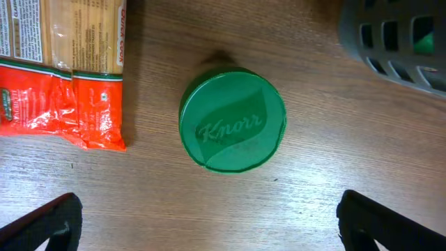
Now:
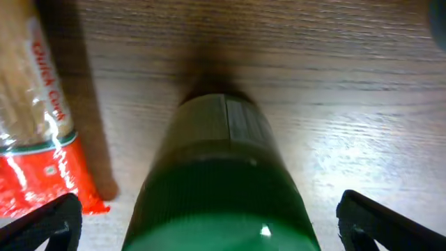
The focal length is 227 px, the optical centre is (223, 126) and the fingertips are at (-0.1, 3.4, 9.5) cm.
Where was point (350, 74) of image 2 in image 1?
[300, 61]
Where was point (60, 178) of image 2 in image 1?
[107, 106]
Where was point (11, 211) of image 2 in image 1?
[64, 128]
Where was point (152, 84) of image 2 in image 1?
[181, 52]
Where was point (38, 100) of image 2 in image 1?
[115, 43]
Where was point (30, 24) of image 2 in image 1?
out of view
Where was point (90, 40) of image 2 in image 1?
[148, 17]
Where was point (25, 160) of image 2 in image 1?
[92, 84]
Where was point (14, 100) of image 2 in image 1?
[102, 39]
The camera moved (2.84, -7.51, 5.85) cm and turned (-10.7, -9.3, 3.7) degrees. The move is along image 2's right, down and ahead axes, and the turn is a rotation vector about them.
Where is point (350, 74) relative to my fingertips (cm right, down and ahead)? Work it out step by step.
Same point in image 1: (300, 61)
Lens distortion: small
Corrected for the turn = (300, 61) rotated by (10.7, 9.3, -3.7) degrees = (346, -2)
Disparity in y = -2 - 74 = -76 px
Pixels from centre = -2 - 126 = -128 px
Depth = (focal length * move down - pixels from centre * move ahead) / disparity = (227 * (-7.51) - (-128) * 5.85) / (-76) = (-1704.77 - (-748.8)) / (-76) = -955.97 / (-76) = 12.6 cm
Right of the camera = (x - centre x) * depth / focal length = (350 - 223) * 12.6 / 227 = 7.0 cm
Down from the camera = (y - centre y) * depth / focal length = (74 - 126) * 12.6 / 227 = -2.9 cm
From the fingertips = (right, down, depth) - fingertips = (7.0, -2.9, 12.6) - (-0.1, 3.4, 9.5) = (7.1, -6.3, 3.1) cm
Between the fingers? no
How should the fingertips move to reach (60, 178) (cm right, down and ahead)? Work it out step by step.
Same point in image 1: (107, 106)
Lens distortion: small
Corrected for the turn = (107, 106) rotated by (10.7, 9.3, -3.7) degrees = (145, 71)
Disparity in y = 71 - 178 = -107 px
Pixels from centre = 71 - 126 = -55 px
Depth = (focal length * move down - pixels from centre * move ahead) / disparity = (227 * (-7.51) - (-55) * 5.85) / (-107) = (-1704.77 - (-321.75)) / (-107) = -1383.02 / (-107) = 12.9 cm
Right of the camera = (x - centre x) * depth / focal length = (60 - 223) * 12.9 / 227 = -9.3 cm
Down from the camera = (y - centre y) * depth / focal length = (178 - 126) * 12.9 / 227 = 3.0 cm
From the fingertips = (right, down, depth) - fingertips = (-9.3, 3.0, 12.9) - (-0.1, 3.4, 9.5) = (-9.2, -0.4, 3.4) cm
Between the fingers? no
